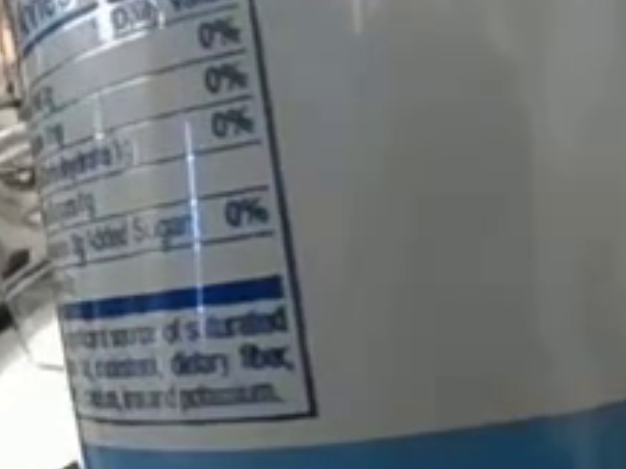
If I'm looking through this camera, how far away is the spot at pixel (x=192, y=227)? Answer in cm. 6.4cm
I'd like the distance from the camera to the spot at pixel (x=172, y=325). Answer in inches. 2.6in
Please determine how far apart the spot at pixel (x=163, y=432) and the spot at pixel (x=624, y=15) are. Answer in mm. 42mm
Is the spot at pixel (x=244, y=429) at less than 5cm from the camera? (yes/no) no
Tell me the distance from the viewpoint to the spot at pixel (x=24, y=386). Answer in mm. 490mm
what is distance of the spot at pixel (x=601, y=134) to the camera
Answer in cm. 6.0cm
